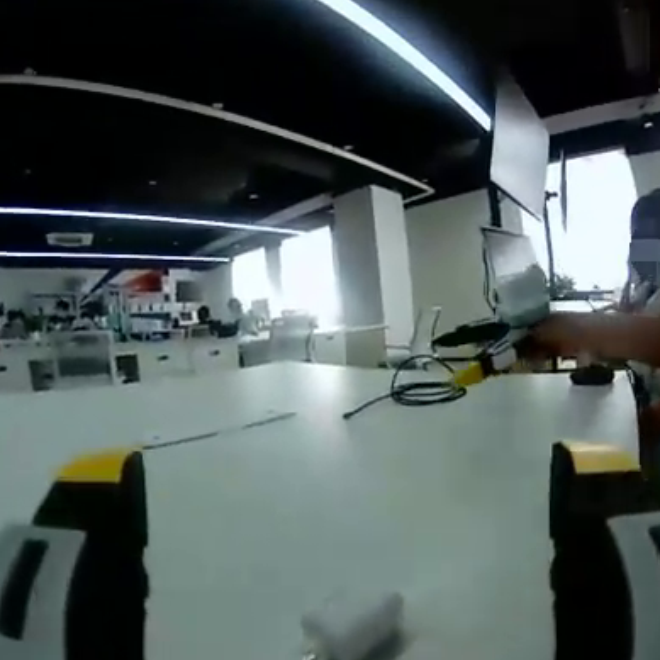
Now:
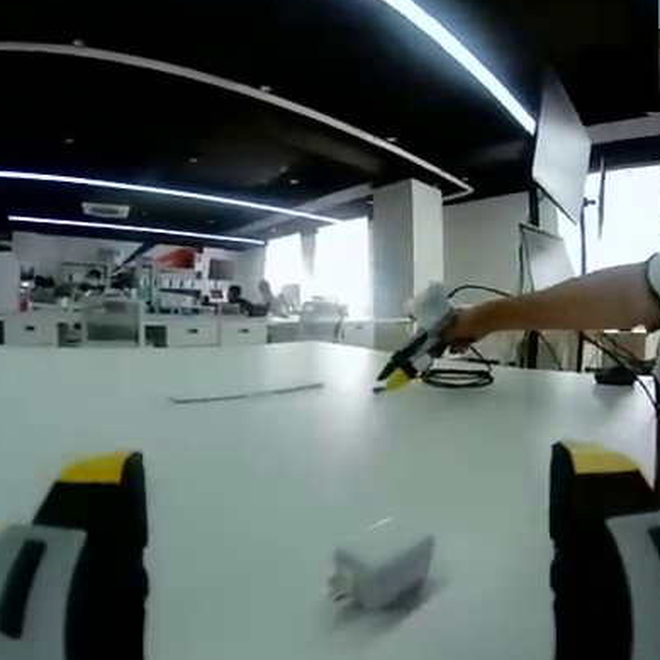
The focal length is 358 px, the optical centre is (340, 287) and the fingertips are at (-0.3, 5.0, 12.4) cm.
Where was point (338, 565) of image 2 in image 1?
[306, 633]
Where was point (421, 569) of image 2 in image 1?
[393, 624]
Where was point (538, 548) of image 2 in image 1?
[532, 556]
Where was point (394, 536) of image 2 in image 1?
[361, 598]
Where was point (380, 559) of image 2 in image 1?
[347, 625]
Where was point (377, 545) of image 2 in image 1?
[343, 612]
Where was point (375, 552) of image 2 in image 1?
[342, 619]
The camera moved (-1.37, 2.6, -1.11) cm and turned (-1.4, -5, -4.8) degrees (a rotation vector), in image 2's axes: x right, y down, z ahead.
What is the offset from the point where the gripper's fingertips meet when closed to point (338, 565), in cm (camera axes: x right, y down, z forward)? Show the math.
In image 1: (306, 633)
Lens distortion: too large to triangulate
Depth ≈ 13.9 cm
Right of the camera ≈ -0.1 cm
Down from the camera ≈ 13.9 cm
Offset = (right, down, depth) - fingertips = (-0.1, 13.9, 13.9) - (-0.3, 5.0, 12.4) = (0.2, 8.9, 1.5) cm
Between the fingers? no
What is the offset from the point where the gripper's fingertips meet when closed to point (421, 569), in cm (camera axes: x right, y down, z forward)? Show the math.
In image 1: (393, 624)
Lens distortion: too large to triangulate
Depth ≈ 14.6 cm
Right of the camera ≈ 4.4 cm
Down from the camera ≈ 15.3 cm
Offset = (right, down, depth) - fingertips = (4.4, 15.3, 14.6) - (-0.3, 5.0, 12.4) = (4.7, 10.3, 2.2) cm
Between the fingers? no
